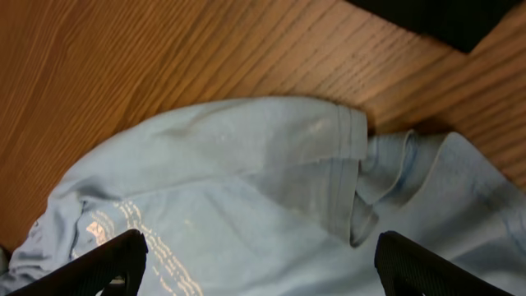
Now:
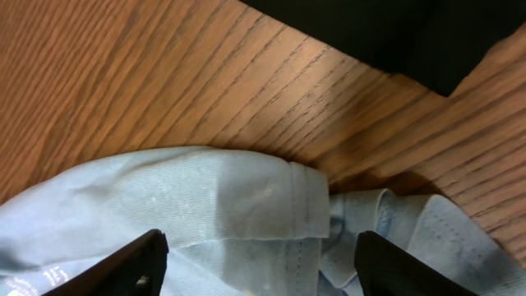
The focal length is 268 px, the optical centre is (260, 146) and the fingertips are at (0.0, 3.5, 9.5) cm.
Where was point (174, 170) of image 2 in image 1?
[241, 114]
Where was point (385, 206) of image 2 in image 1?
[411, 143]
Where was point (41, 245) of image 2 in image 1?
[124, 180]
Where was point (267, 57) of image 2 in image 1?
[321, 25]
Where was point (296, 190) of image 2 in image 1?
[342, 124]
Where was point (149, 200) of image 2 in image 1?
[219, 138]
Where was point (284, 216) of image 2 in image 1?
[331, 142]
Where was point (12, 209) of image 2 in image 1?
[104, 149]
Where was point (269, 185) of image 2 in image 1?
[320, 121]
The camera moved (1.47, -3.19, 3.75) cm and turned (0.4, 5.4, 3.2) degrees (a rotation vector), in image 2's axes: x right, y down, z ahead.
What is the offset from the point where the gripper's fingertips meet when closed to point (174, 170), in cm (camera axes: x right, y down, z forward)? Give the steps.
In image 1: (241, 114)
Lens distortion: small
With the camera's turn undone = (241, 114) rotated by (-0.4, -5.4, -3.2) degrees = (214, 117)
Shift in y = 117 - 170 = -53 px
Pixels from centre = 117 - 146 = -29 px
Depth = (focal length * move down - pixels from centre * move ahead) / shift = (268 * (-3.19) - (-29) * 3.75) / (-53) = (-854.92 - (-108.75)) / (-53) = -746.17 / (-53) = 14.1 cm
Right of the camera = (x - centre x) * depth / focal length = (174 - 260) * 14.1 / 268 = -4.5 cm
Down from the camera = (y - centre y) * depth / focal length = (170 - 146) * 14.1 / 268 = 1.3 cm
From the fingertips = (right, down, depth) - fingertips = (-4.5, 1.3, 14.1) - (0.0, 3.5, 9.5) = (-4.5, -2.2, 4.6) cm
Would the fingertips close on that exact spot? no
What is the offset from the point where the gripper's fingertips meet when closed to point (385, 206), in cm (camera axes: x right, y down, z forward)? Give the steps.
In image 1: (411, 143)
Lens distortion: small
With the camera's turn undone = (411, 143) rotated by (-0.4, -5.4, -3.2) degrees = (379, 138)
Shift in y = 138 - 206 = -68 px
Pixels from centre = 138 - 146 = -8 px
Depth = (focal length * move down - pixels from centre * move ahead) / shift = (268 * (-3.19) - (-8) * 3.75) / (-68) = (-854.92 - (-30)) / (-68) = -824.92 / (-68) = 12.1 cm
Right of the camera = (x - centre x) * depth / focal length = (385 - 260) * 12.1 / 268 = 5.6 cm
Down from the camera = (y - centre y) * depth / focal length = (206 - 146) * 12.1 / 268 = 2.7 cm
From the fingertips = (right, down, depth) - fingertips = (5.6, 2.7, 12.1) - (0.0, 3.5, 9.5) = (5.6, -0.8, 2.6) cm
Would the fingertips close on that exact spot? no
